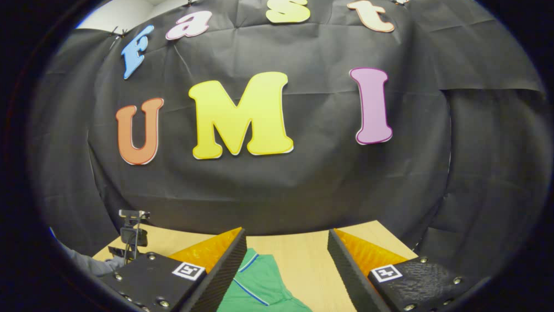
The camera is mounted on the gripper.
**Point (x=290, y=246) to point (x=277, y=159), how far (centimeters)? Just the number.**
33.9

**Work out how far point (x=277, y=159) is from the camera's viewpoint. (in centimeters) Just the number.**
56.9

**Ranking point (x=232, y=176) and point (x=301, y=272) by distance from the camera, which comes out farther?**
point (x=232, y=176)

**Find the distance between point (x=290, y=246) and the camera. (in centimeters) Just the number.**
52.3

